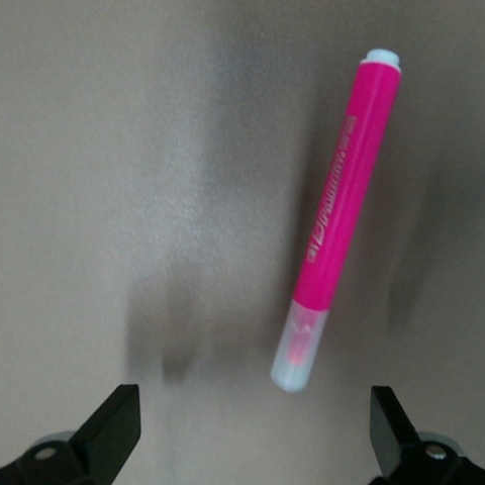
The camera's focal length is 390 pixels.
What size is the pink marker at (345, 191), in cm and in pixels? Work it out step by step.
Real span ≈ 12.5 cm
Edges: (288, 391), (386, 50)
Apparent span = √((386 − 288)² + (391 − 50)²) = 355 px
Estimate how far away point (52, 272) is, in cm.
15.9
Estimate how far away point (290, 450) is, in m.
0.170
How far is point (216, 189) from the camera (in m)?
0.152
